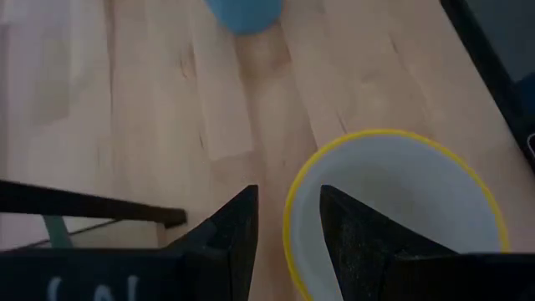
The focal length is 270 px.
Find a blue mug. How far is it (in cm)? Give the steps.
Position in the image: (246, 16)
Opposite edges: (216, 17), (277, 17)
Size in the image = 277 − 216 = 61 px
True size ≈ 6.1 cm
Depth = focal length × true size / size in the image = 270 × 6.1 / 61 = 27.0 cm
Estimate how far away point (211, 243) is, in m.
0.06
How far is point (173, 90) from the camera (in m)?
0.27
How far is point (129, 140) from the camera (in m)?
0.26
